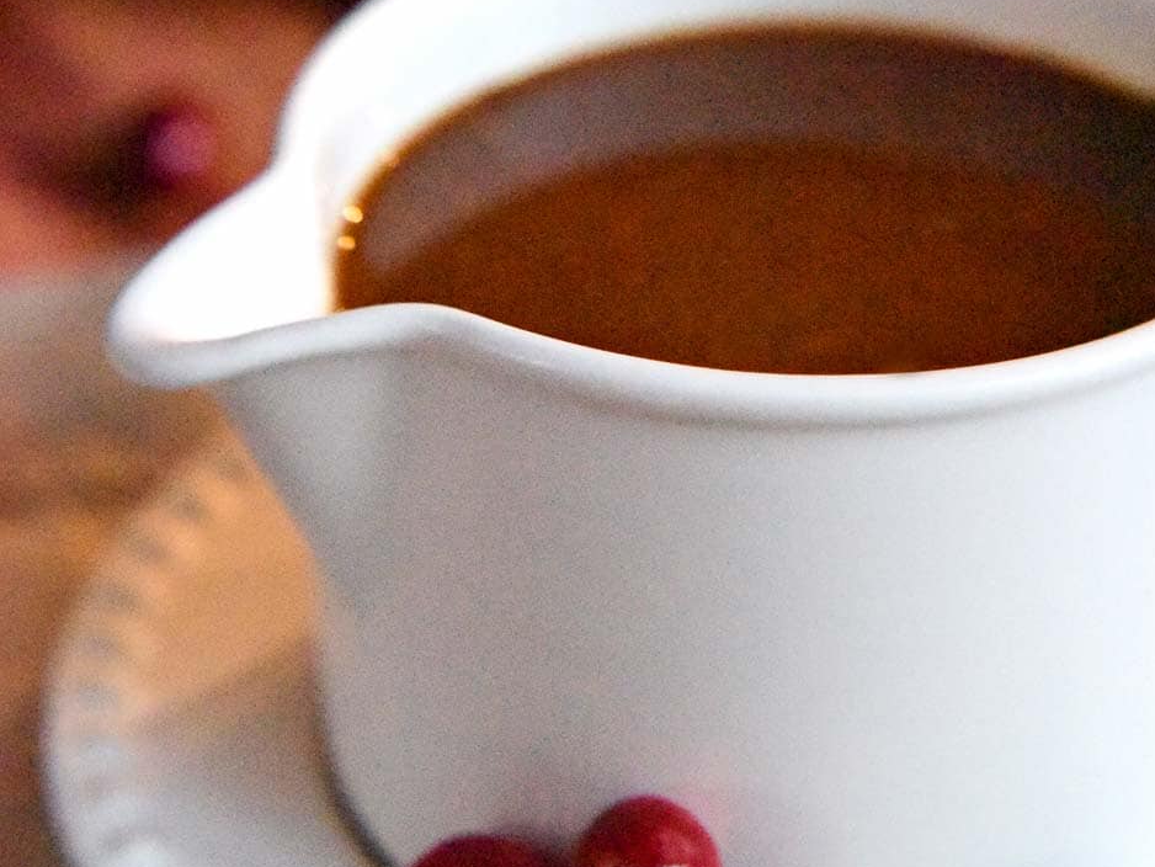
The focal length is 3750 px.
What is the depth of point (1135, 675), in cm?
32.1
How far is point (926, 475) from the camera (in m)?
0.30
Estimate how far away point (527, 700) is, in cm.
31.9
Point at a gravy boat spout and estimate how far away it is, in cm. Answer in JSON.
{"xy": [229, 292], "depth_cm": 31.8}
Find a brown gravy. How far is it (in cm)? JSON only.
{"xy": [809, 203], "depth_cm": 34.8}
